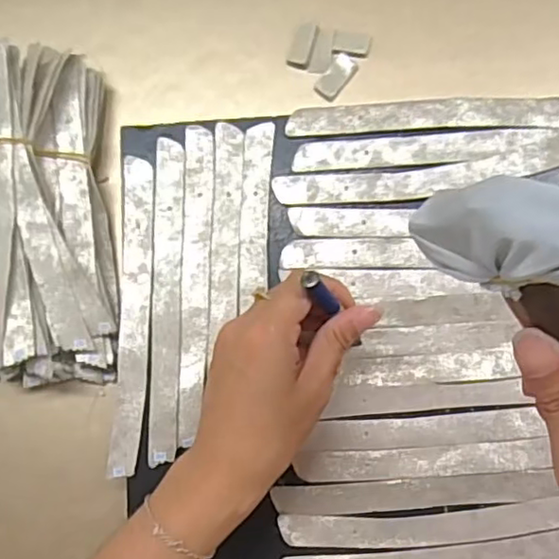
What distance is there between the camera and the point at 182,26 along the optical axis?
46.4 cm

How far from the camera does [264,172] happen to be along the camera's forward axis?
41.2 centimetres

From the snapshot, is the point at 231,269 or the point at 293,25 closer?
the point at 231,269

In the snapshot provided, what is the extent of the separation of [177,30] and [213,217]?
144 mm

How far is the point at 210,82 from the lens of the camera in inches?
17.86

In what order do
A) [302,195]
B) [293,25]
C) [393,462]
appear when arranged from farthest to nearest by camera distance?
[293,25], [302,195], [393,462]

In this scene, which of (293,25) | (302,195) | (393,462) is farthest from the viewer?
(293,25)

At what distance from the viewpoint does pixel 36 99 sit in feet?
1.387

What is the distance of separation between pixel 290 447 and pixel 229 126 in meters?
0.212

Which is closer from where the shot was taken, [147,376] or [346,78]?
[147,376]

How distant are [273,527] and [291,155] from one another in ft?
0.755

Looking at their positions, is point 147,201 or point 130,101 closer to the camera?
point 147,201

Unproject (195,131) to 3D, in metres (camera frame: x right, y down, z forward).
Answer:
(-0.053, -0.092, 0.421)

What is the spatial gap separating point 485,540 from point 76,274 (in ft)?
0.980

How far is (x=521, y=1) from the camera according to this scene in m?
0.444

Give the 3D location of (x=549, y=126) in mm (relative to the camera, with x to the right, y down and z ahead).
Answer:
(165, -93, 398)

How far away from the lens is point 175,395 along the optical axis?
1.278 feet

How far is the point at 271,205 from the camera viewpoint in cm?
40.8

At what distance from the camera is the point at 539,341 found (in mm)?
223

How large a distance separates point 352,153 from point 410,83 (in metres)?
0.073

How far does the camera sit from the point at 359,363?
38.5cm

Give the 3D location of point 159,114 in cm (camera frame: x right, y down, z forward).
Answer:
(-8.1, -10.9, 45.0)

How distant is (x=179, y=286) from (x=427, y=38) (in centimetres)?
23.4
